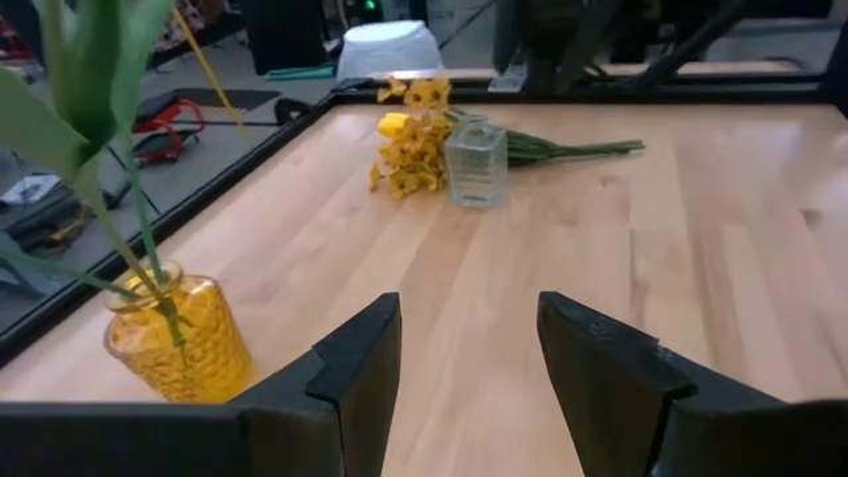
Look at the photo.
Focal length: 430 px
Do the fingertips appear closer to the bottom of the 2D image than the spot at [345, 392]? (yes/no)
no
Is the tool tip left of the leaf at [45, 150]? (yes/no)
no
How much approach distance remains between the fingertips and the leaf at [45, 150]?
8.7 centimeters
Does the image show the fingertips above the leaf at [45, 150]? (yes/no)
no
